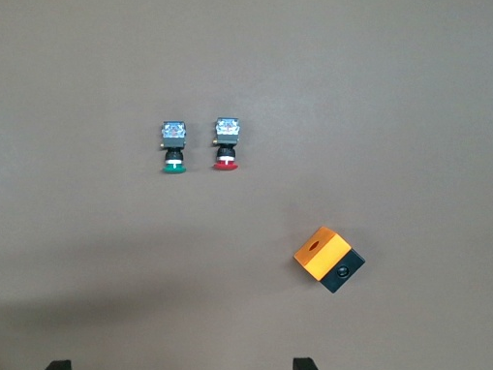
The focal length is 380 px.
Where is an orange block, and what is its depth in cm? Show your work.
Pixel: (326, 247)
Endpoints: (305, 268), (338, 235)
Size in the image = √((338 - 305)² + (268 - 235)²) = 47 px
Physical size ≈ 7.0 cm
Distance from the camera = focal length × physical size / size in the image = 380 × 7.0 / 47 = 56.6 cm
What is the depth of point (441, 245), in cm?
64.5
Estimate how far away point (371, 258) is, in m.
0.65
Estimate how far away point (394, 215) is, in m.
0.64
